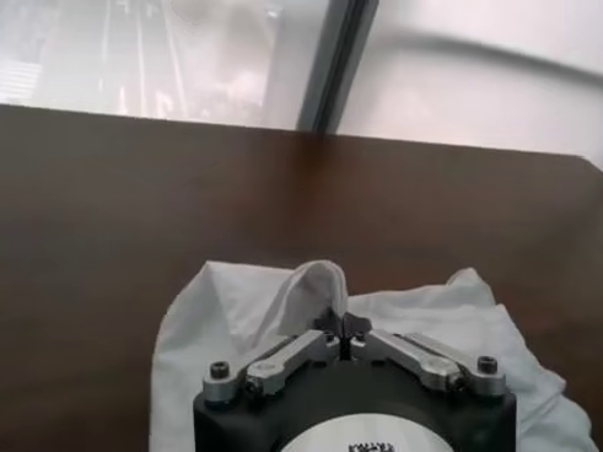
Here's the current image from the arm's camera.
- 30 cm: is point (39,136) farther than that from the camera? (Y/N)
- Y.
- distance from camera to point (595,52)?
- 100.0 cm.
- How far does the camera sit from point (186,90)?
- 77.3 cm.
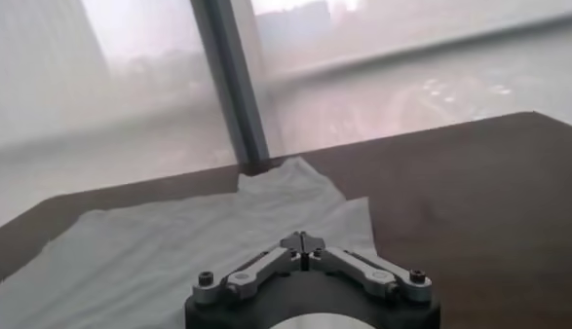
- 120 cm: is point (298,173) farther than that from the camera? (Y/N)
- N.
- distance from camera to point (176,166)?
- 101.1 cm.
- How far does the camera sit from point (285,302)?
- 14.3 cm.
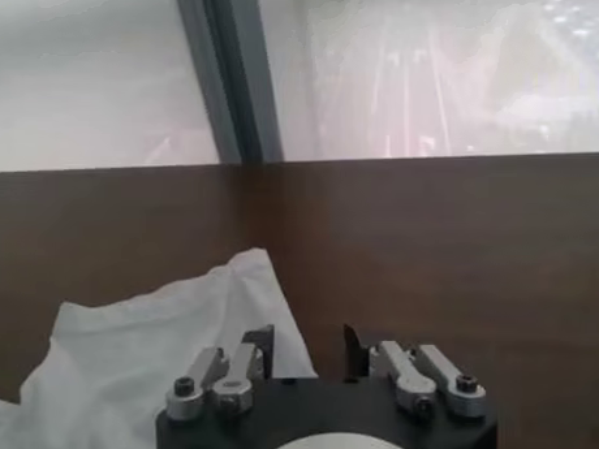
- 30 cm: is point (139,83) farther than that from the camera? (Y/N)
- Y.
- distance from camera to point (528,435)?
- 19.4 cm.
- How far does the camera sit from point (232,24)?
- 54.9 cm.
